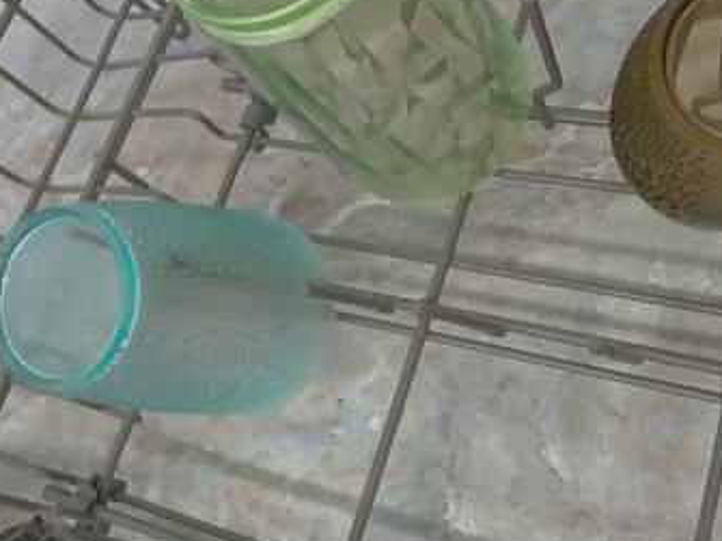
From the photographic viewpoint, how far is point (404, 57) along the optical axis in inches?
9.11

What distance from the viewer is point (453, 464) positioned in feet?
1.039

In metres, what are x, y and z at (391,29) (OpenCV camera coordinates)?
(0.008, -0.063, 0.219)

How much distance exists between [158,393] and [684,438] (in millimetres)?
177

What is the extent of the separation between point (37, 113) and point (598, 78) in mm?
316

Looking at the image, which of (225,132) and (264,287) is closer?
(264,287)

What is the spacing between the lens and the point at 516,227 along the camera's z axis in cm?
34.4

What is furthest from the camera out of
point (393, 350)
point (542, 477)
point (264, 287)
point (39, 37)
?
point (39, 37)

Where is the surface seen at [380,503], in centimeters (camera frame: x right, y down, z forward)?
(0.8, 8.9, 32.3)

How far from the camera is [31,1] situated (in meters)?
0.542

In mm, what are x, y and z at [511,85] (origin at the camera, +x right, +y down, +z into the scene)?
(51, -62, 279)

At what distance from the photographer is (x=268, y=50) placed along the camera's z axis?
211 millimetres

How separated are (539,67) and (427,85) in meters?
0.140

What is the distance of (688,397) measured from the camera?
0.882ft

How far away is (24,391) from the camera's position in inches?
16.38

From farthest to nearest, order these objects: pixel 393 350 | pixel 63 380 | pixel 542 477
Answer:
pixel 393 350 > pixel 542 477 > pixel 63 380

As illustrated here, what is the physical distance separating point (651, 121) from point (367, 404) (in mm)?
173

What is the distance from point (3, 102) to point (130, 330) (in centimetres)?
32.7

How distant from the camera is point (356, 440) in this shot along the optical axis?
0.337 m

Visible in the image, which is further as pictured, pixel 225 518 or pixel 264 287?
pixel 225 518

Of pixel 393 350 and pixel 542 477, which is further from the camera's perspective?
pixel 393 350

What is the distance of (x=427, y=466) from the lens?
0.320m

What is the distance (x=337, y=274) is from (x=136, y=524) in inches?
5.12
